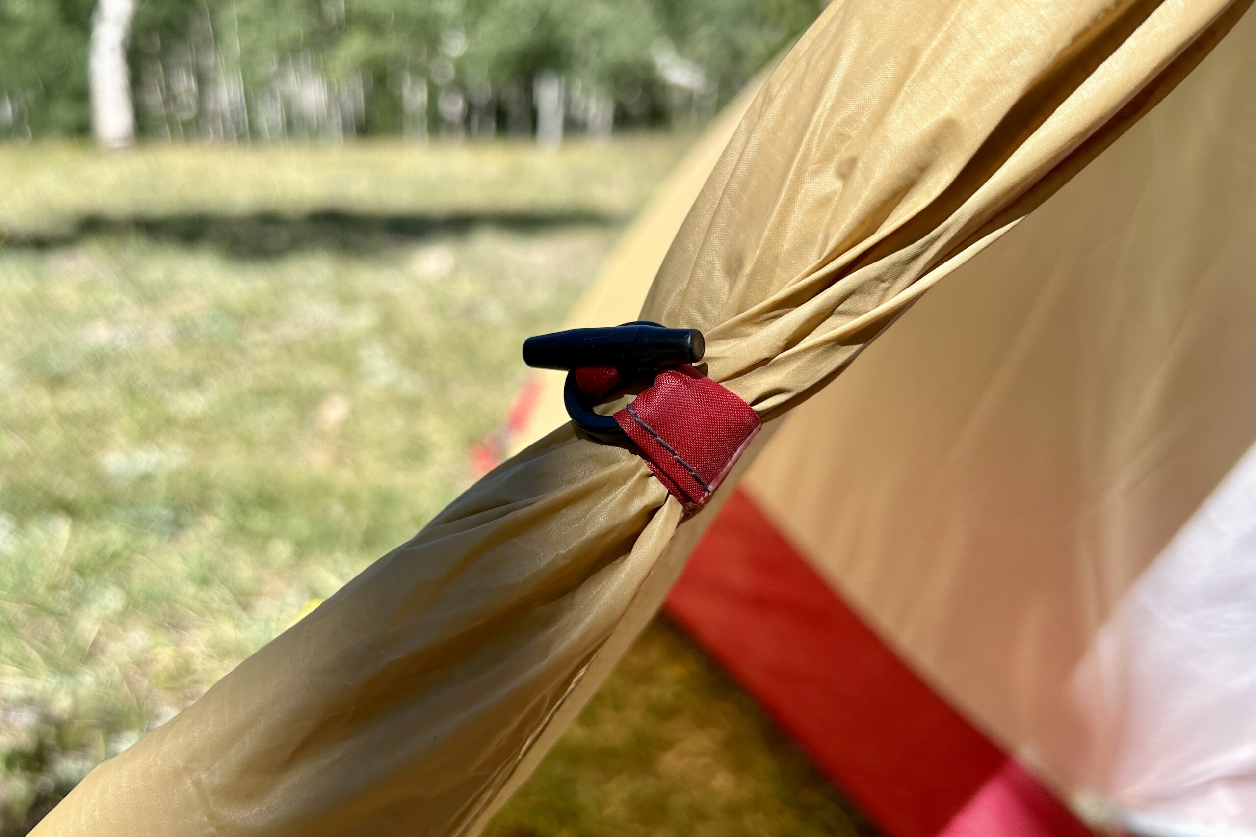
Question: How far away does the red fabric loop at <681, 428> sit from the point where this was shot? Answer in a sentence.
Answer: The red fabric loop at <681, 428> is at a depth of 7.9 in.

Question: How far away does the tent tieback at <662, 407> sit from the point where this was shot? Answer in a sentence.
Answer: The tent tieback at <662, 407> is at a depth of 7.9 in.

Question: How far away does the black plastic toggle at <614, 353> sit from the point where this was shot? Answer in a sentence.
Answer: The black plastic toggle at <614, 353> is at a depth of 8.1 in.

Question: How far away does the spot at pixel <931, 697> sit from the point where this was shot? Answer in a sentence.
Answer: The spot at pixel <931, 697> is at a depth of 12.0 in.

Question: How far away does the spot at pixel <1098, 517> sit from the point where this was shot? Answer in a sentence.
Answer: The spot at pixel <1098, 517> is at a depth of 10.4 in.

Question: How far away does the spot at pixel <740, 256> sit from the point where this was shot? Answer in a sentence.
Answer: The spot at pixel <740, 256> is at a depth of 8.3 in.

